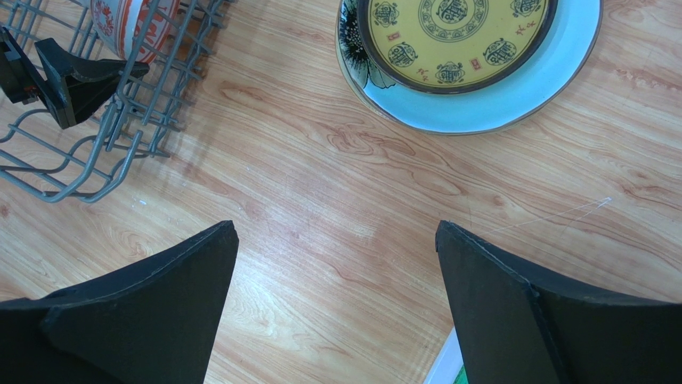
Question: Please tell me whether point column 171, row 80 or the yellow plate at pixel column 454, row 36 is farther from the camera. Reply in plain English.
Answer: It would be point column 171, row 80.

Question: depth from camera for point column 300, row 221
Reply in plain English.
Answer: It's roughly 328 mm from the lens.

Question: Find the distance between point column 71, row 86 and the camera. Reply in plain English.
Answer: Looks like 239 mm.

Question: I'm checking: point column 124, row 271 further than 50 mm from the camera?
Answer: yes

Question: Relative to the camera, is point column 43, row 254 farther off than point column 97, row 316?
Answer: yes

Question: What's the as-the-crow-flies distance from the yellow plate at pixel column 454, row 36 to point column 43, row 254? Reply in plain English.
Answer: That's roughly 496 mm.

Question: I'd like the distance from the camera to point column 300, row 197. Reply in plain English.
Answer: Its depth is about 330 mm.

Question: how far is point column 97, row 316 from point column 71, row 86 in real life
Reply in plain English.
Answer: That's roughly 245 mm.

